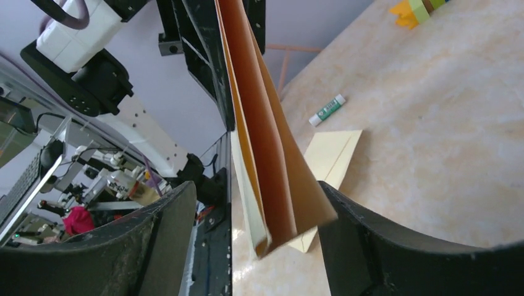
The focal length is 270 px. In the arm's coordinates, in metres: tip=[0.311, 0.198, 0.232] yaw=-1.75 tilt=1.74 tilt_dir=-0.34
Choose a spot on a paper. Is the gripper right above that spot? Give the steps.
Paper: pixel (293, 206)
Going straight down, the gripper lands: below the image
Gap right in the image ≈ 0.046 m
Gap up in the image ≈ -0.065 m (measured parallel to the ground, though from here the point appears above the landing spot)
Image right, in the arm's axes = (cos(yaw), sin(yaw)) = (cos(-1.75), sin(-1.75)) = (-0.178, -0.984)
Image up, in the arm's axes = (-sin(yaw), cos(yaw)) = (0.984, -0.178)
Move = gap right × image right + gap up × image up = 0.046 × (-0.178, -0.984) + (-0.065) × (0.984, -0.178) = (-0.072, -0.034) m
New position = tip + move = (0.311, 0.198) + (-0.072, -0.034) = (0.239, 0.164) m
Distance to move = √((-0.072)² + (-0.034)²) = 0.080 m
Lined up (within 0.02 m)? 0.080 ≥ 0.02, so no
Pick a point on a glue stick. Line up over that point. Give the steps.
Glue stick: pixel (337, 102)
Going straight down, the gripper lands: below the image
Gap right in the image ≈ 0.028 m
Gap up in the image ≈ 0.368 m
Image right, in the arm's axes = (cos(yaw), sin(yaw)) = (cos(-1.75), sin(-1.75)) = (-0.178, -0.984)
Image up, in the arm's axes = (-sin(yaw), cos(yaw)) = (0.984, -0.178)
Move = gap right × image right + gap up × image up = 0.028 × (-0.178, -0.984) + 0.368 × (0.984, -0.178) = (0.357, -0.093) m
New position = tip + move = (0.311, 0.198) + (0.357, -0.093) = (0.668, 0.105) m
Distance to move = √(0.357² + (-0.093)²) = 0.369 m
Lined up before the move (within 0.02 m)? 0.369 ≥ 0.02, so no
